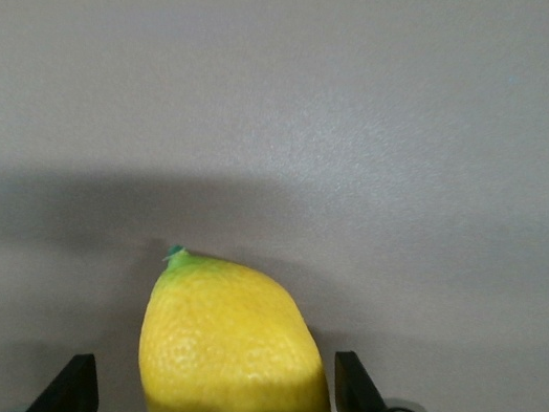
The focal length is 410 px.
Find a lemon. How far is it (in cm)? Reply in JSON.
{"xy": [235, 383], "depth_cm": 12.0}
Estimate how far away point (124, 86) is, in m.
0.161
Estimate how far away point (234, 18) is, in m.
0.159
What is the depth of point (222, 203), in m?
0.164
